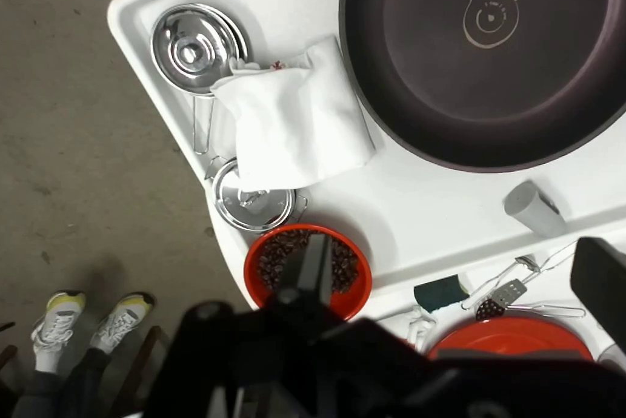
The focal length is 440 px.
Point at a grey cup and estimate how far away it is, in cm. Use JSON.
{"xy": [535, 209], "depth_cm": 51.3}
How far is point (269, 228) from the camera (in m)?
0.56
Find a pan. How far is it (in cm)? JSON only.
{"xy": [492, 73], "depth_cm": 48.7}
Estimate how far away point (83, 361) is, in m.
1.52
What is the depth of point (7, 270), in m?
1.64
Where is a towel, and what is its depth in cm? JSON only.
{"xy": [299, 121], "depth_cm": 48.7}
